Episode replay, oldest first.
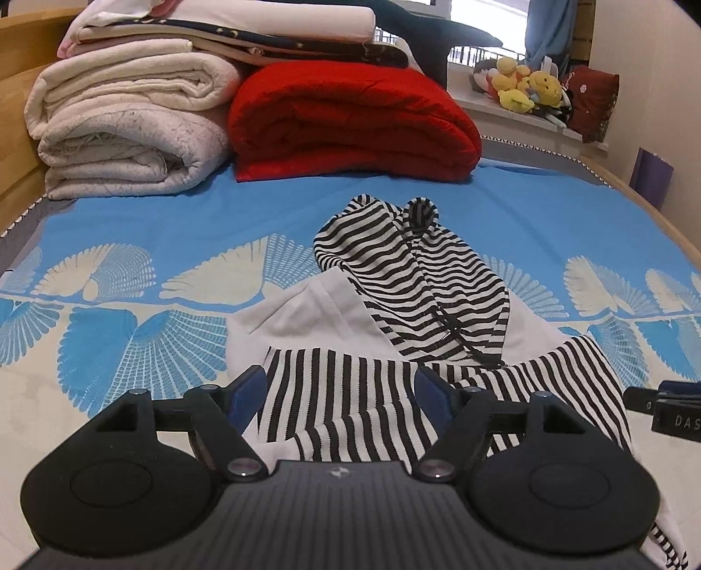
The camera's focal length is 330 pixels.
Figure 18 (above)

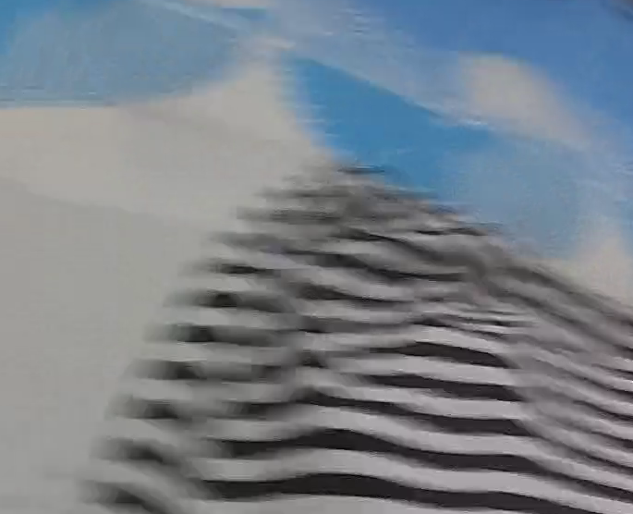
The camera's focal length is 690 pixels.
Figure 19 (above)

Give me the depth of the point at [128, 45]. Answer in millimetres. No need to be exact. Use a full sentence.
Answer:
The point at [128, 45] appears at a camera distance of 385 millimeters.
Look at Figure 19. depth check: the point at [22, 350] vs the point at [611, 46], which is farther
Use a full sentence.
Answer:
Looking at the point at [22, 350] and the point at [611, 46], the one further back is the point at [611, 46].
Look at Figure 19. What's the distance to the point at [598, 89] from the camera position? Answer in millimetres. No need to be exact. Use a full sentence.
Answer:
The photo places the point at [598, 89] at a depth of 688 millimeters.
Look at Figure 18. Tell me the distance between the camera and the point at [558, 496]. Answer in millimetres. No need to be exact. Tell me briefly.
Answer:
The point at [558, 496] is at a depth of 43 millimeters.
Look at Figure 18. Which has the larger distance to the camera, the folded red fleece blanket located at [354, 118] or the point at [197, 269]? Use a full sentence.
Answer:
Of the folded red fleece blanket located at [354, 118] and the point at [197, 269], the one sitting further away is the folded red fleece blanket located at [354, 118].
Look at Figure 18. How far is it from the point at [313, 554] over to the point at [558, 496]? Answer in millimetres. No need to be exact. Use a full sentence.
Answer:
The distance from the point at [313, 554] to the point at [558, 496] is 46 millimeters.
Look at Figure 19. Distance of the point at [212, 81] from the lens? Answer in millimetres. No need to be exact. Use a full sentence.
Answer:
The point at [212, 81] has a depth from the camera of 393 millimeters.
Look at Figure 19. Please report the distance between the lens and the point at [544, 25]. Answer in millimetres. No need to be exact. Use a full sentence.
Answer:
The point at [544, 25] lies at roughly 750 millimeters from the camera.
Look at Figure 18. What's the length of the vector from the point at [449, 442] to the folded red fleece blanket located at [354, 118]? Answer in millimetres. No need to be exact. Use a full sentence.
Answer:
Taking depth into account, the point at [449, 442] and the folded red fleece blanket located at [354, 118] are 636 millimeters apart.
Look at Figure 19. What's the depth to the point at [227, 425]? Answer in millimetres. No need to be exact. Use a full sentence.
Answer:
Relative to the camera, the point at [227, 425] sits at a depth of 249 millimeters.
